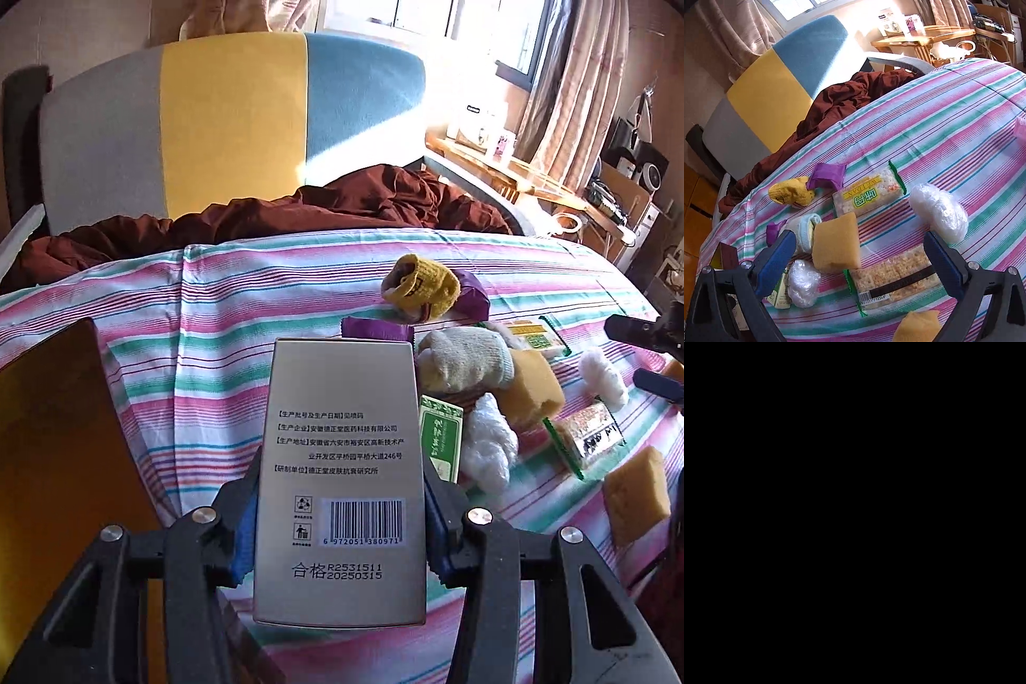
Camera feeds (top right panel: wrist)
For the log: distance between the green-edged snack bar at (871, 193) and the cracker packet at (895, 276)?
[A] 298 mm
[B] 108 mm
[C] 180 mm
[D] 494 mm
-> B
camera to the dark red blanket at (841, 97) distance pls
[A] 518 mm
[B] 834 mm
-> A
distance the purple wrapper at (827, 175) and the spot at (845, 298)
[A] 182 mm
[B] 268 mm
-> A
